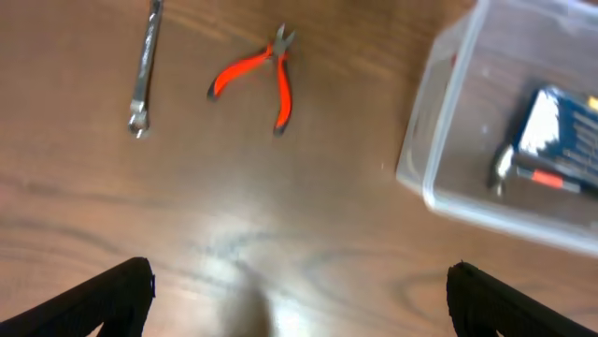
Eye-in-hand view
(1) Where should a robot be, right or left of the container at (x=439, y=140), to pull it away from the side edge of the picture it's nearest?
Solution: left
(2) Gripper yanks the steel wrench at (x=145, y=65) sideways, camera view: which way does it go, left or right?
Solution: right
